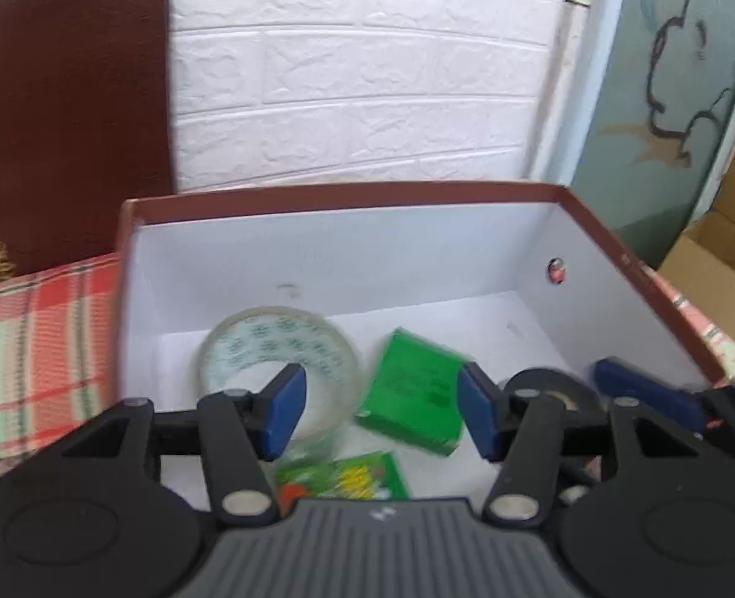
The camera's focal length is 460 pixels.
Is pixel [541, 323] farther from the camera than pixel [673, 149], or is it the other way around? pixel [673, 149]
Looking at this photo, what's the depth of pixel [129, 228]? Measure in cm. roughly 20.9 centimetres
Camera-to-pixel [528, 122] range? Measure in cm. roughly 59.4 centimetres
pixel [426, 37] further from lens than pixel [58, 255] yes
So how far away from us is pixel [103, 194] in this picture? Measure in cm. roughly 33.5 centimetres
